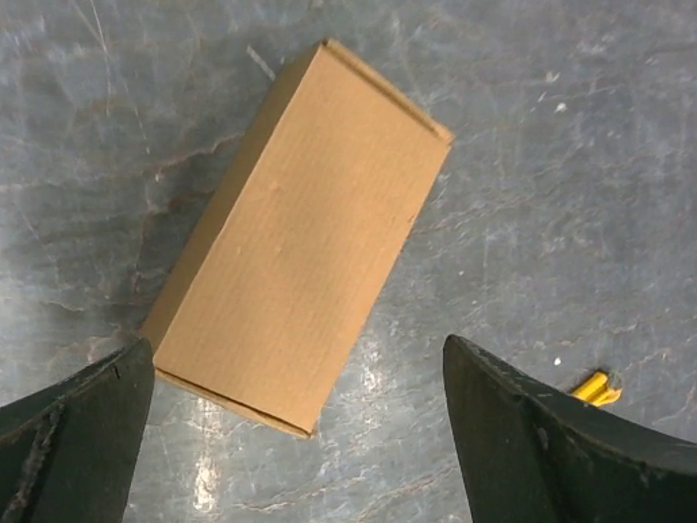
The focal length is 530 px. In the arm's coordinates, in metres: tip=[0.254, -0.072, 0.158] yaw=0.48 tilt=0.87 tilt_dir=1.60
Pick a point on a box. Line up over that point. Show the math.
Box: pixel (255, 322)
Spot straight below the gripper: (194, 305)
Error right in the image ~ 0.028 m
Error up in the image ~ -0.010 m
Image right, in the arm's axes = (cos(yaw), sin(yaw)) = (cos(0.48), sin(0.48)) = (0.887, 0.462)
Image up, in the arm's axes = (-sin(yaw), cos(yaw)) = (-0.462, 0.887)
Move = error right * image right + error up * image up = 0.028 * (0.887, 0.462) + (-0.010) * (-0.462, 0.887) = (0.029, 0.004) m
Goal = tip + move = (0.254, -0.072) + (0.029, 0.004) = (0.283, -0.068) m
Distance to move = sqrt(0.029**2 + 0.004**2) = 0.029 m
Already lined up (within 0.02 m)? 0.029 >= 0.02, so no
